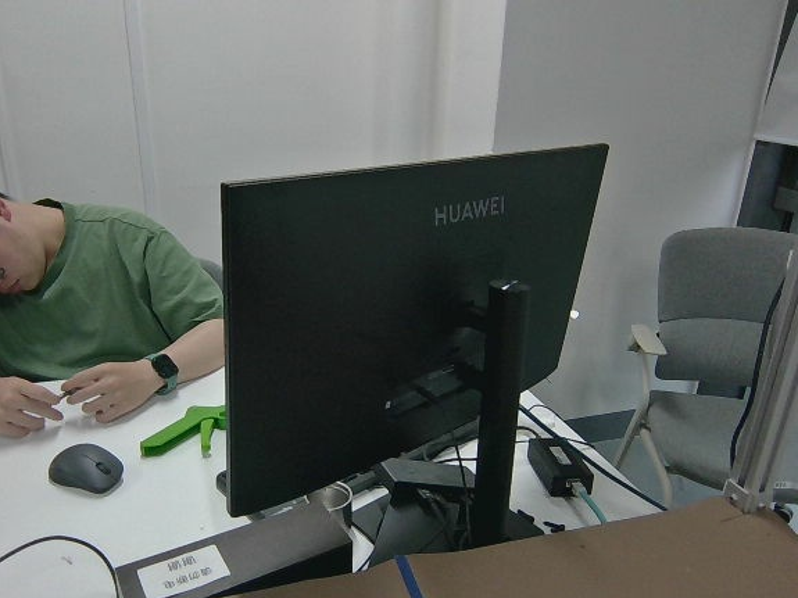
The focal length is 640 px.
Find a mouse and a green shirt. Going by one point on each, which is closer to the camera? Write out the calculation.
Mouse: at (86, 468), depth ≈ 85.3 cm
Green shirt: at (121, 292), depth ≈ 122.6 cm
Depths: 85.3 < 122.6
Answer: mouse
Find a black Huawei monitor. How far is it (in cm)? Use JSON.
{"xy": [358, 271], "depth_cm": 57.1}
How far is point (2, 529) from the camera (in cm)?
78.0
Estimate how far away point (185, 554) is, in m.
0.65
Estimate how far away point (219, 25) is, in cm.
209.7
